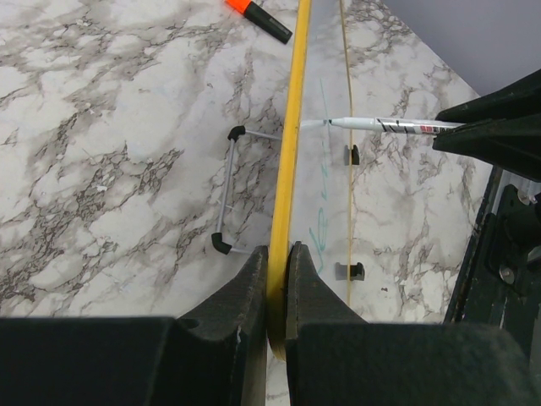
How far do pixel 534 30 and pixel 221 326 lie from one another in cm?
81.2

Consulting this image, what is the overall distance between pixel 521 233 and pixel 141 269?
1.767 ft

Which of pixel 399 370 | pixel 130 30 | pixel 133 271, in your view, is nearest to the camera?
pixel 399 370

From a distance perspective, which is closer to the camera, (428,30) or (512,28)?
(512,28)

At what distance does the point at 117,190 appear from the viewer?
363 millimetres

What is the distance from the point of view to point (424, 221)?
0.508 meters

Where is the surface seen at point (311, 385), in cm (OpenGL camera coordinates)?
(0.4, -1.6, -3.2)

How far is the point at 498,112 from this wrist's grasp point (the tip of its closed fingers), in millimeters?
178

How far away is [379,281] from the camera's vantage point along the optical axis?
0.436 meters

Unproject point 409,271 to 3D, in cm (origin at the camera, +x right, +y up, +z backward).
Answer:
(18.0, -8.8, -46.0)

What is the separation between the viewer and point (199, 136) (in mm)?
423

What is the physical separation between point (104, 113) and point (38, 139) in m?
0.065

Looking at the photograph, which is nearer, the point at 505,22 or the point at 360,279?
the point at 360,279

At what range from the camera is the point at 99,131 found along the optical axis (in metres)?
0.381

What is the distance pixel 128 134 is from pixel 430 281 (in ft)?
1.333

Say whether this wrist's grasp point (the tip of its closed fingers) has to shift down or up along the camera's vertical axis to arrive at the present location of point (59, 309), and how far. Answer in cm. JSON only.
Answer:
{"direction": "down", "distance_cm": 6.6}

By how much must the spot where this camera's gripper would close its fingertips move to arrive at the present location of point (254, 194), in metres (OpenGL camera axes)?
(-0.022, 0.030, -0.270)

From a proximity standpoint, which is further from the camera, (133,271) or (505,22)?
(505,22)

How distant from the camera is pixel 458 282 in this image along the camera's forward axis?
1.587 ft

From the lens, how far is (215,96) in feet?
1.492

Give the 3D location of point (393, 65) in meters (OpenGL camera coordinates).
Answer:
(0.218, 0.243, -0.633)

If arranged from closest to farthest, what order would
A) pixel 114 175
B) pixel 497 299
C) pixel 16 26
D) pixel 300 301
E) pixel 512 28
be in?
pixel 300 301 < pixel 114 175 < pixel 16 26 < pixel 497 299 < pixel 512 28

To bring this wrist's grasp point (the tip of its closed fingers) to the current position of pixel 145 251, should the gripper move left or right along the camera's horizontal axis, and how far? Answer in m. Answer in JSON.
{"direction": "left", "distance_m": 0.120}

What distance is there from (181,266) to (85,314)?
0.087m

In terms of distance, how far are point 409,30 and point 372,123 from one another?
582mm

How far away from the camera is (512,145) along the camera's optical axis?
21.7 centimetres

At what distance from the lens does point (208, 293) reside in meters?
0.356
